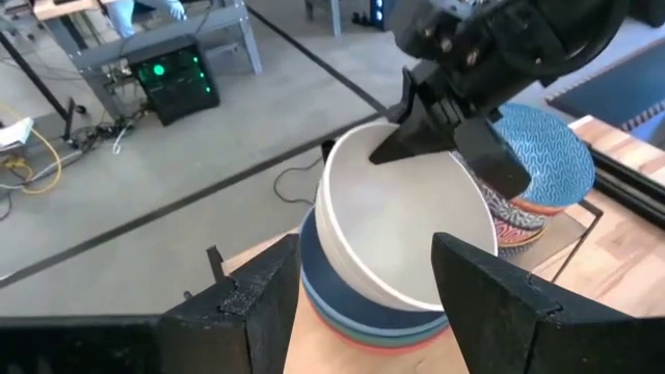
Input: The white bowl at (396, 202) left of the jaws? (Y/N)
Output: N
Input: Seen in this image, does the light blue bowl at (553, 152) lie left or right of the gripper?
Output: right
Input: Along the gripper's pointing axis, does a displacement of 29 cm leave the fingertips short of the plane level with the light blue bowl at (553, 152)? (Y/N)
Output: N
